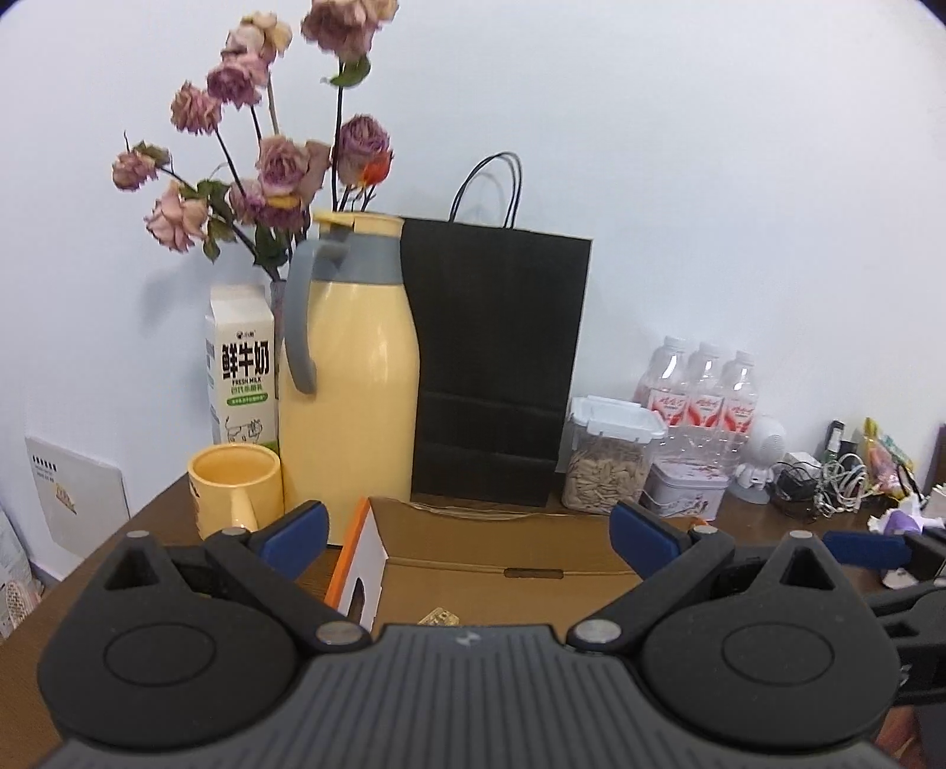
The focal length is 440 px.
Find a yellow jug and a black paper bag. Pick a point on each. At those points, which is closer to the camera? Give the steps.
Yellow jug: pixel (349, 372), depth ≈ 36.9 cm
Black paper bag: pixel (497, 297), depth ≈ 49.4 cm
Depths: 36.9 < 49.4
Closer to the camera: yellow jug
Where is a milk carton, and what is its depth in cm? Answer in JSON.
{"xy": [241, 354], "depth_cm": 44.9}
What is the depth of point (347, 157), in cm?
38.0
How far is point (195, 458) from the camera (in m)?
0.38
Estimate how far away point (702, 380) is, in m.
0.59
